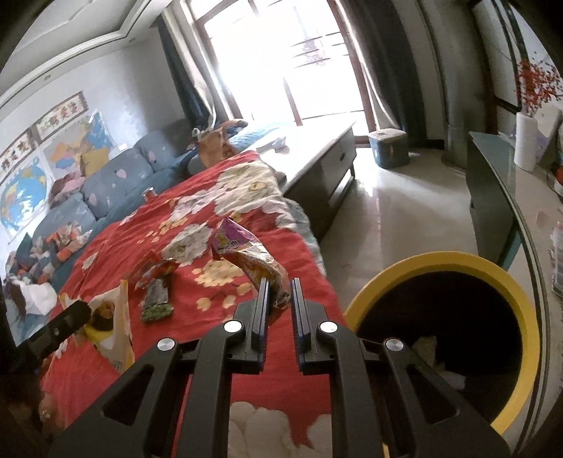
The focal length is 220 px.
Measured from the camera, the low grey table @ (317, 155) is 0.9m away.
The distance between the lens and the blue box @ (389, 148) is 1.3m.
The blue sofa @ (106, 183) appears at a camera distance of 1.9m.
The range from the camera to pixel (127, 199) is 1.8m.
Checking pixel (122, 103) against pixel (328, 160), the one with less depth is pixel (328, 160).
